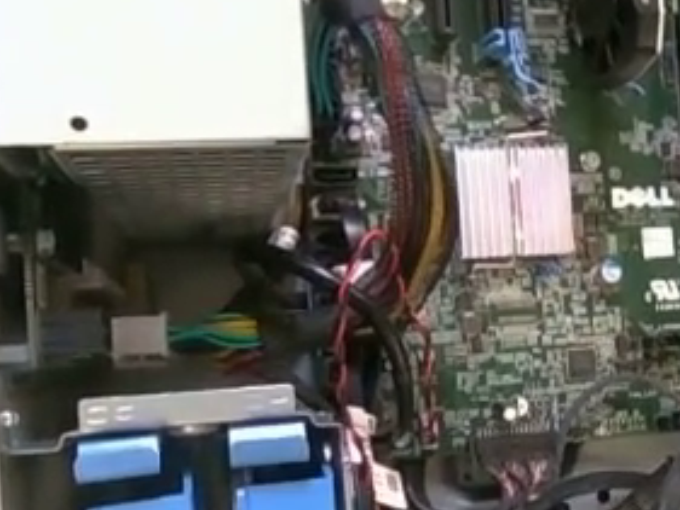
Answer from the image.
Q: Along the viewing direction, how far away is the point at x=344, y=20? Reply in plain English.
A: It's 29.0 centimeters away.
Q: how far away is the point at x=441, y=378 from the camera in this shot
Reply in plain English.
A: Estimated at 34.7 centimeters.
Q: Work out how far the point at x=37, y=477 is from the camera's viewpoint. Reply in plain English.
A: The camera is 20.4 centimeters from the point at x=37, y=477.
